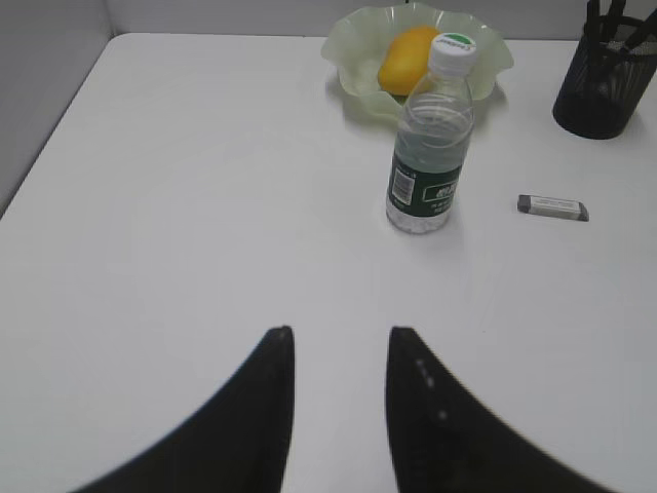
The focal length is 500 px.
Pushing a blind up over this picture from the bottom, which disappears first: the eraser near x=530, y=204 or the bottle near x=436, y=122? The eraser.
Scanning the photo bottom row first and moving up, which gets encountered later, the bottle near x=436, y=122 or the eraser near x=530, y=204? The bottle.
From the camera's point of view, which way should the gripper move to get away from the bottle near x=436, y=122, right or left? Left.
